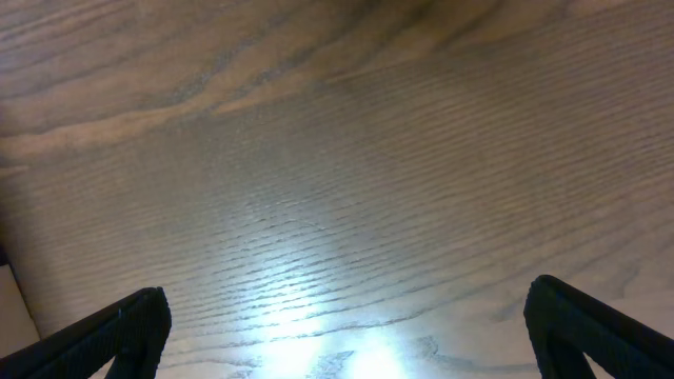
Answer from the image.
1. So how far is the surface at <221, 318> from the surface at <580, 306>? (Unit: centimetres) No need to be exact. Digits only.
23
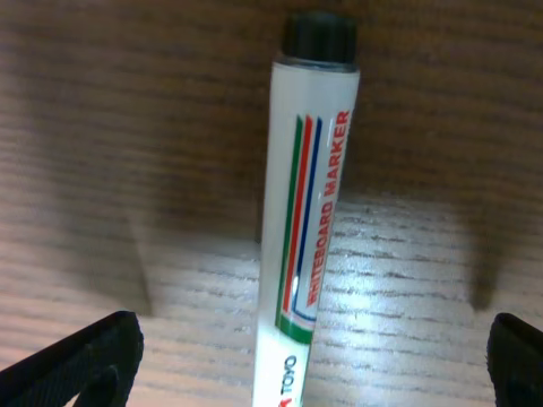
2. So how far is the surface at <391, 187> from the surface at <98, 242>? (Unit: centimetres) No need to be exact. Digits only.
7
